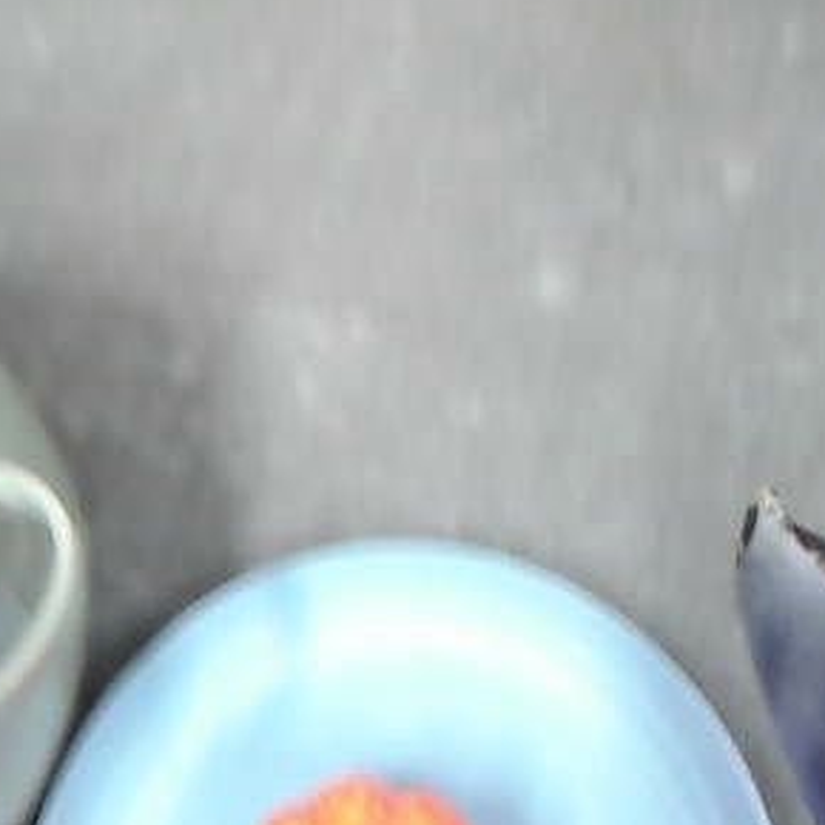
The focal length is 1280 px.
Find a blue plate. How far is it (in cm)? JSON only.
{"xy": [448, 667], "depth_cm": 39.4}
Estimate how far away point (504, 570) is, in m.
0.392
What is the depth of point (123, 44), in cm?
63.3
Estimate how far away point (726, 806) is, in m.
0.346
